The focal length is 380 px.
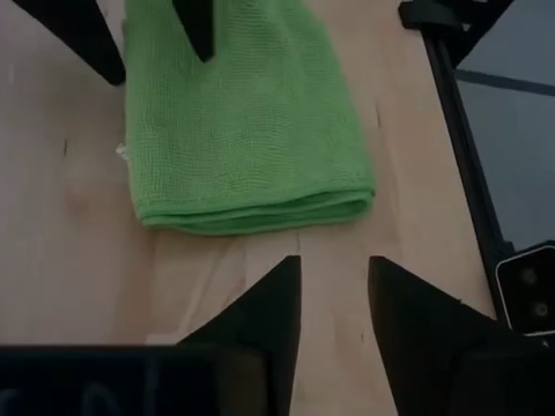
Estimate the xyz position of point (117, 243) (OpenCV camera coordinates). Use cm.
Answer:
(-7.9, 1.8, 19.1)

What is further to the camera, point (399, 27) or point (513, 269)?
point (399, 27)

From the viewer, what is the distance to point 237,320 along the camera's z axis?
0.216 feet

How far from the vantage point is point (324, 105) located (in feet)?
0.721

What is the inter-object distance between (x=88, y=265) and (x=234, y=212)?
0.073 m

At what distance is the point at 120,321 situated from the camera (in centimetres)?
17.6

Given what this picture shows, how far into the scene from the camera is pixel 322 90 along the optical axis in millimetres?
224

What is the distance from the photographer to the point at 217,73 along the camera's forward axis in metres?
0.209

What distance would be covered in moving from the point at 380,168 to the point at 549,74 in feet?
6.527

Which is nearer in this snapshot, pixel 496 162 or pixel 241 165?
pixel 241 165

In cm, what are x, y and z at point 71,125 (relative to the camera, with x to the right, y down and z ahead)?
(-11.3, -4.5, 21.4)

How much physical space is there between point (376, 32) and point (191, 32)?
0.180 meters

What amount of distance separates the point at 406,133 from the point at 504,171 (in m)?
1.338

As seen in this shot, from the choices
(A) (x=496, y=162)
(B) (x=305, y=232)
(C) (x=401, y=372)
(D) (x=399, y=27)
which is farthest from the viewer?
(A) (x=496, y=162)

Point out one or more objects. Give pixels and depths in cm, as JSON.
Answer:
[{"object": "black frame rail", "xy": [458, 150], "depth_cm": 26.2}]

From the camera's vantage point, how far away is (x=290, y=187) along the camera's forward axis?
19.2 centimetres

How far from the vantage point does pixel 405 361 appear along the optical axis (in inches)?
2.93

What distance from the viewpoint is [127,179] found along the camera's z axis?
20.7cm
